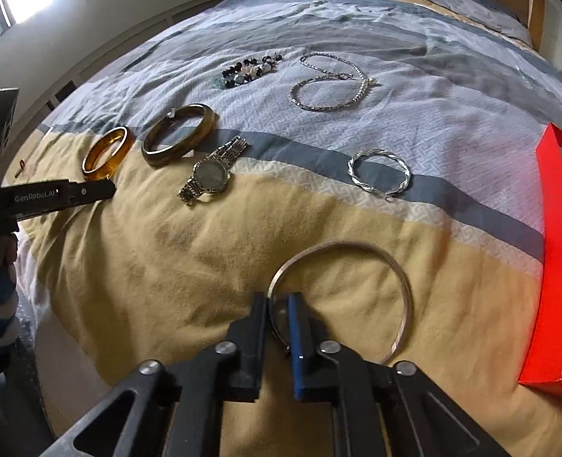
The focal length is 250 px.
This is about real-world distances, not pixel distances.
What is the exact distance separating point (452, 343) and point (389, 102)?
189 millimetres

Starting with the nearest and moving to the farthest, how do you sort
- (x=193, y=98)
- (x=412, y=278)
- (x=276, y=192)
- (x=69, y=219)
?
(x=412, y=278)
(x=276, y=192)
(x=69, y=219)
(x=193, y=98)

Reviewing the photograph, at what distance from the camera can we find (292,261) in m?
0.120

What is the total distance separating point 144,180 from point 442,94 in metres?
0.287

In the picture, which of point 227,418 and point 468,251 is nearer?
point 227,418

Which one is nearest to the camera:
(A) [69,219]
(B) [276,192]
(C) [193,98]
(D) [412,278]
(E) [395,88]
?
(D) [412,278]

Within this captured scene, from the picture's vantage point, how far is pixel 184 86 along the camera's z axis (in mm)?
247

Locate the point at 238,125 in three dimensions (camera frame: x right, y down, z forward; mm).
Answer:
(-34, -82, 182)

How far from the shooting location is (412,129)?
15.8 cm

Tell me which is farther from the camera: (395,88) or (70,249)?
(395,88)

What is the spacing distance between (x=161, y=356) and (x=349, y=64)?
1.000 feet

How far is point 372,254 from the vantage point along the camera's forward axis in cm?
11.5

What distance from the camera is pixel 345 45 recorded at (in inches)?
10.16

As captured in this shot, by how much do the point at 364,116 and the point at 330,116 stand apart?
2.7 cm

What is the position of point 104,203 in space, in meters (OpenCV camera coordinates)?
(-0.148, -0.023, 0.168)

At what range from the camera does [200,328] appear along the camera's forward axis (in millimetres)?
104

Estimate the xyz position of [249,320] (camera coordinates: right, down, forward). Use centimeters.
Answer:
(-1.3, 3.7, 9.5)

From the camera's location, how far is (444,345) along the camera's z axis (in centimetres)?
8.3

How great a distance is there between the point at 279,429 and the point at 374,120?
0.202 meters

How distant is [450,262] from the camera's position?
4.09 inches

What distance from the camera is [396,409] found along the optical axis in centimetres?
5.1

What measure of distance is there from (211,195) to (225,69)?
0.208 meters

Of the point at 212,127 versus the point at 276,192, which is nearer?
the point at 276,192
